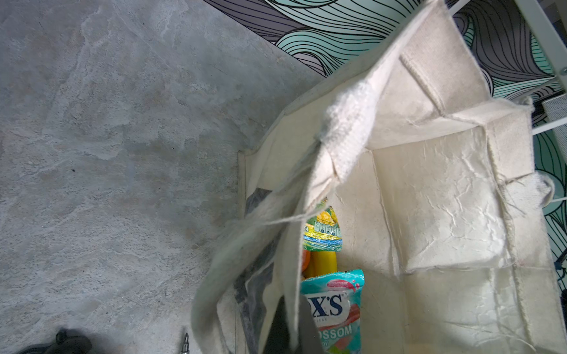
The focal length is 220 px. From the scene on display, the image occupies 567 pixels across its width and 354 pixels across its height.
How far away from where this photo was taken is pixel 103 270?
9.44 inches

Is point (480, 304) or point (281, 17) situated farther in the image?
point (281, 17)

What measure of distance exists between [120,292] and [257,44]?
47.1 cm

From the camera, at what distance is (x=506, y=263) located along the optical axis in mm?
216

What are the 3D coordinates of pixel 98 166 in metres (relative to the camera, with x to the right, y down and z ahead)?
(-0.220, -0.011, 0.267)

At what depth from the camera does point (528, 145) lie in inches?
7.03

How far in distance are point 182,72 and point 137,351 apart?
357 mm

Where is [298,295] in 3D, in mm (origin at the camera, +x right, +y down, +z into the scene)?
(6, 43, 85)

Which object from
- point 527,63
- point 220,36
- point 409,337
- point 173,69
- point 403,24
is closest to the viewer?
point 403,24

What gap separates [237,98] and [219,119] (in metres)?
0.060

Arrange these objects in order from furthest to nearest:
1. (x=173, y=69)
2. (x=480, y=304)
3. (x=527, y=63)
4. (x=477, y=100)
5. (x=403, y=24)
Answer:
(x=527, y=63) → (x=173, y=69) → (x=480, y=304) → (x=477, y=100) → (x=403, y=24)

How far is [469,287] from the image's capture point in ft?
0.791

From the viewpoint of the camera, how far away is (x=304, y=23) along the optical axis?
500 millimetres

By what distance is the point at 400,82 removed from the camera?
0.473 ft

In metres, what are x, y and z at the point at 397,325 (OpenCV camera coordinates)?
(0.156, 0.189, 0.292)

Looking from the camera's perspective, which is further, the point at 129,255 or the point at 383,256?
the point at 383,256

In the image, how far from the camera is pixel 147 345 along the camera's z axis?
23.8 cm

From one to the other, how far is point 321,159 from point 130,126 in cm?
31.2

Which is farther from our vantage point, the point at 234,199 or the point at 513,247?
the point at 234,199

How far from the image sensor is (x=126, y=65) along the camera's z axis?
1.059ft

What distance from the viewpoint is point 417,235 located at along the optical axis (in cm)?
28.0

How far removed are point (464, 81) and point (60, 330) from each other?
1.262 feet

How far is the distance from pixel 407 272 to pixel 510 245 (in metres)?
0.120
